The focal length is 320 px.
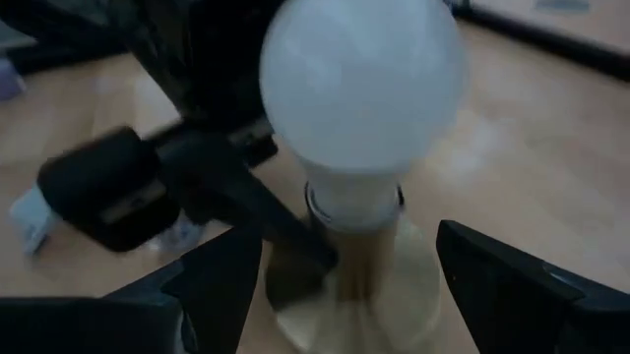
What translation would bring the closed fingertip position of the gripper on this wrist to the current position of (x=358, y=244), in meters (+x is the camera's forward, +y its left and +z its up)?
(0.029, -0.007, -0.009)

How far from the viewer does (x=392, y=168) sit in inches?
3.64

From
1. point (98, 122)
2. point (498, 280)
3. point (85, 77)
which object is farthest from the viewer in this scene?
point (85, 77)

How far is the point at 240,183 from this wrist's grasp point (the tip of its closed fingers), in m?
0.052

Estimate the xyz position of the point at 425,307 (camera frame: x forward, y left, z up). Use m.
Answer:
(0.169, -0.057, -0.068)

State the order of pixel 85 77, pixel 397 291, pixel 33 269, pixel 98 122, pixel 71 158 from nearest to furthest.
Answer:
pixel 71 158 → pixel 397 291 → pixel 33 269 → pixel 98 122 → pixel 85 77

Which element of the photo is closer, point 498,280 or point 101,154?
point 498,280

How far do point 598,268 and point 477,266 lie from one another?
15.7 cm

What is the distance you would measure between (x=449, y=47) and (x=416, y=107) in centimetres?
1.8

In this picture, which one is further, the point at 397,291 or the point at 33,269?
the point at 33,269

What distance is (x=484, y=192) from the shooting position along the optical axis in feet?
0.756

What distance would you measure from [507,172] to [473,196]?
40 mm

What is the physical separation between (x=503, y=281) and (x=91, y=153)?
0.145 m

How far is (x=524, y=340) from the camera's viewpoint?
67 mm

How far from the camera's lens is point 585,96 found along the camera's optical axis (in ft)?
1.022

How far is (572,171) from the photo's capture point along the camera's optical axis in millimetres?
239

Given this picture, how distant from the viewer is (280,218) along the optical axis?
0.135 metres

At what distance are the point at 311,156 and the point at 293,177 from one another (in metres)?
0.164

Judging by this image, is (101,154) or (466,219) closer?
(101,154)

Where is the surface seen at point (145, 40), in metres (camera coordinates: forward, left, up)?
(0.150, 0.082, 0.066)

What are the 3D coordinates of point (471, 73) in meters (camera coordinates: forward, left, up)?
(0.362, -0.174, 0.121)

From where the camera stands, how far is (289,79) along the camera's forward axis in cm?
8.7

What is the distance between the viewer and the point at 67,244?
0.718ft

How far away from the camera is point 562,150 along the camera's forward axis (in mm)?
256

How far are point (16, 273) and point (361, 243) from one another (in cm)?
22.5

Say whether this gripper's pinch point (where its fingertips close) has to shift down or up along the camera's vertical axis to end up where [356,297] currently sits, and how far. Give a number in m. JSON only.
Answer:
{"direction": "down", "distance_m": 0.044}

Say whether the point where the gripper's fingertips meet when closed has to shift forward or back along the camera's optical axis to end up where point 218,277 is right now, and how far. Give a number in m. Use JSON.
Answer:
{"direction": "back", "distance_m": 0.035}
